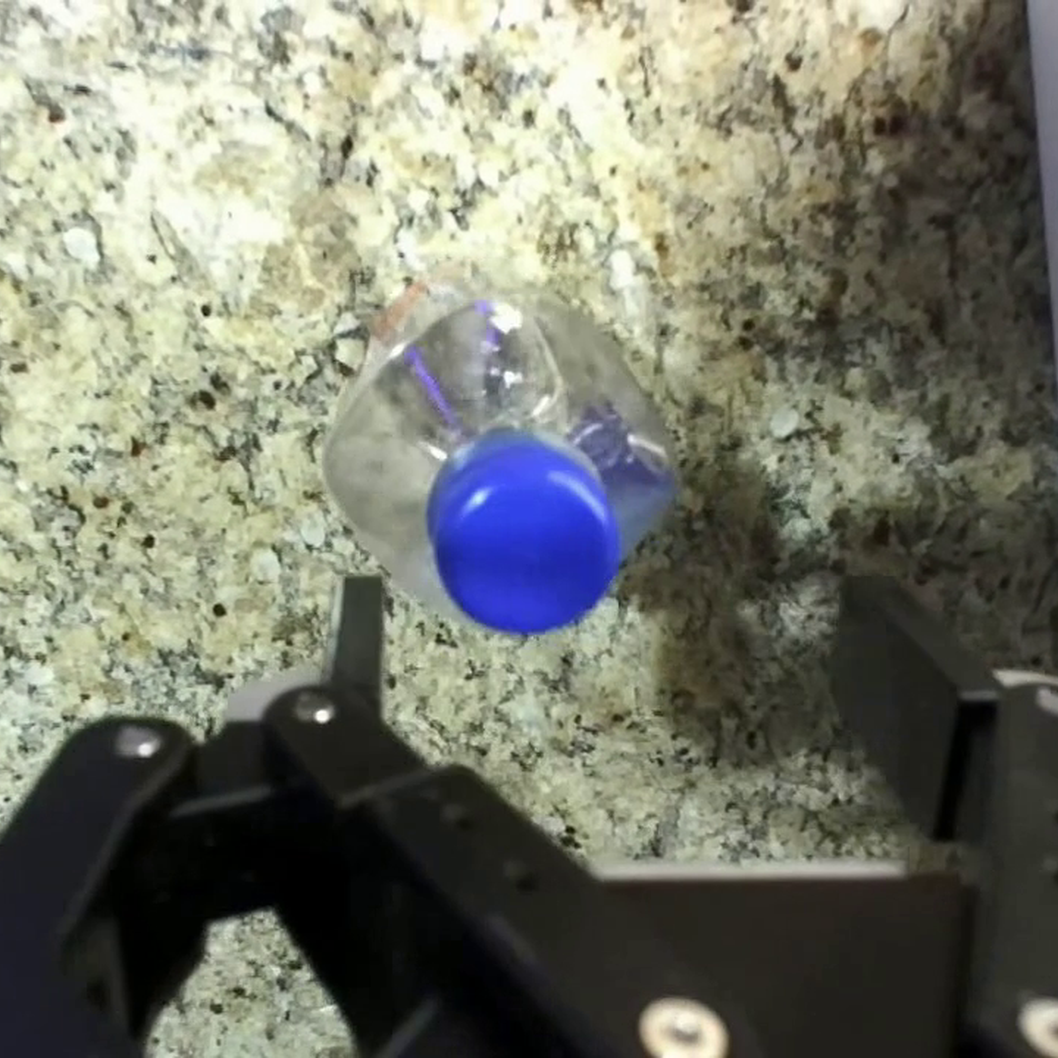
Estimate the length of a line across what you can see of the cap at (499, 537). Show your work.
True size ≈ 2.9 cm
Opposite edges: (434, 554), (613, 509)
Size in the image = √((613 - 434)² + (554 - 509)²) = 185 px
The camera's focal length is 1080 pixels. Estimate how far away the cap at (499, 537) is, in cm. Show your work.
Distance from the camera = focal length · true size / size in the image = 1080 · 2.9 / 185 = 16.9 cm
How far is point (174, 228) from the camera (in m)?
0.327
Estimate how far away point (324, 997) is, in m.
0.418
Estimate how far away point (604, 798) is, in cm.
39.4
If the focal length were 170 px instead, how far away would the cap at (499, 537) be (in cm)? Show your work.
Distance from the camera = focal length · true size / size in the image = 170 · 2.9 / 185 = 2.7 cm
